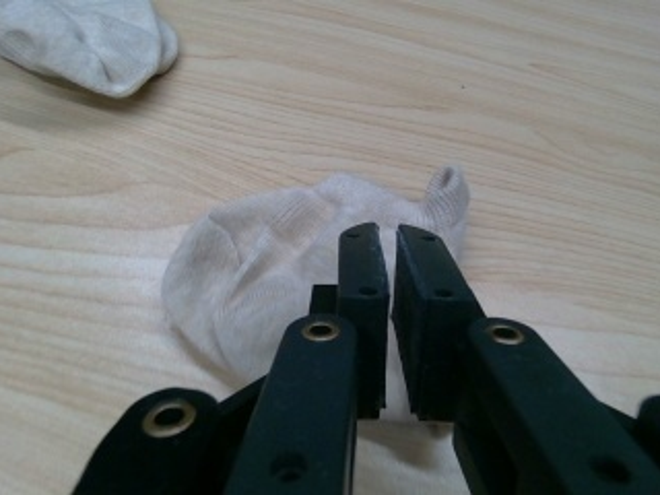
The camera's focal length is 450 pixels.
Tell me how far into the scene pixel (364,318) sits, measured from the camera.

Pixel (364,318) sits about 7 cm away.

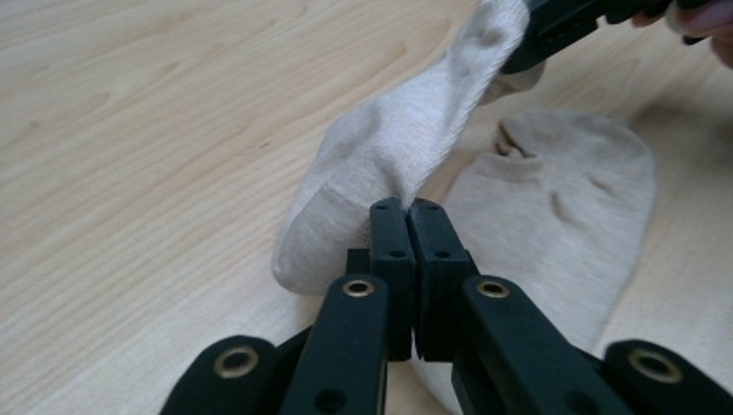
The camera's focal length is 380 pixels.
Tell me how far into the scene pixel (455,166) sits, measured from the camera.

Pixel (455,166) sits about 20 cm away.

